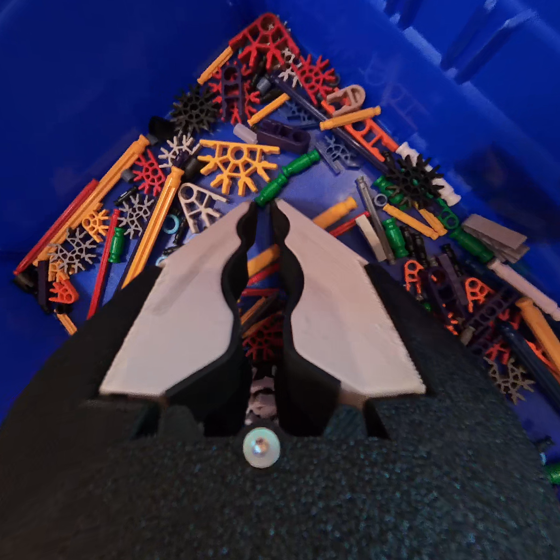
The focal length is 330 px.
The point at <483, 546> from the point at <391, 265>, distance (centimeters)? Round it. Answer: 11 cm
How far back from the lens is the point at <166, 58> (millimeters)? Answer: 121 mm
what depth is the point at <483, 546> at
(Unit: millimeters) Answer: 47 mm
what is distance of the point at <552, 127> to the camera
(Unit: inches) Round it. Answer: 3 in
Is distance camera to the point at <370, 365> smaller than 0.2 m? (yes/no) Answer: yes
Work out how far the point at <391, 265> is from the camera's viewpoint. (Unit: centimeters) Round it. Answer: 15 cm
